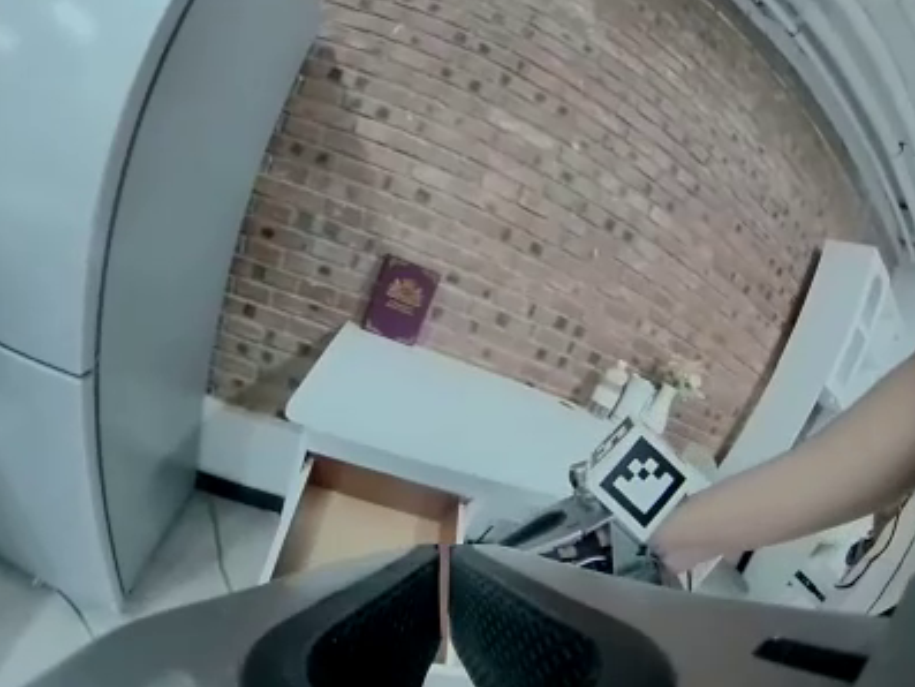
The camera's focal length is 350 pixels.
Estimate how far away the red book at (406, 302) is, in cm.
95.7
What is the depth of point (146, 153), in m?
0.349
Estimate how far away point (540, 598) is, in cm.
6.7
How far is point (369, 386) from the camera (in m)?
0.639
